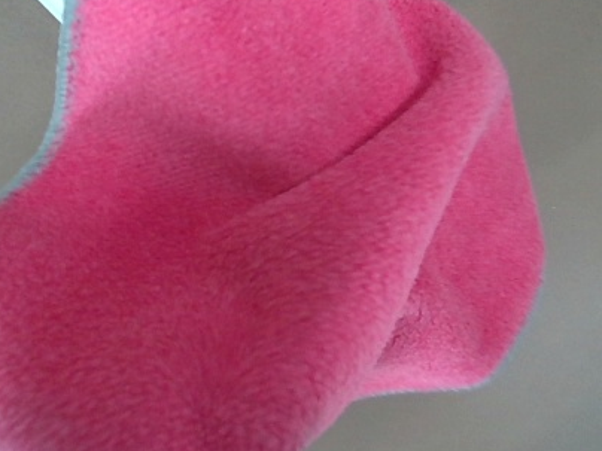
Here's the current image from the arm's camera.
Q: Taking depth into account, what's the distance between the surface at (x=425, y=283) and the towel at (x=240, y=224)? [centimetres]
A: Approximately 7.1 cm
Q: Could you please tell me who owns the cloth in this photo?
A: I'm sorry, but I can't tell who owns it from the photo.
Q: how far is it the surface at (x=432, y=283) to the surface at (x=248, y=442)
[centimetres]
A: Approximately 9.5 cm
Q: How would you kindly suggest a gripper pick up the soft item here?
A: Please pinch a raised fold or an edge firmly and lift slowly, as the fabric is soft and will change shape.
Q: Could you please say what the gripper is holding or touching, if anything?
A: No gripper fingers are clearly visible, so I can't tell whether it is holding or touching anything.
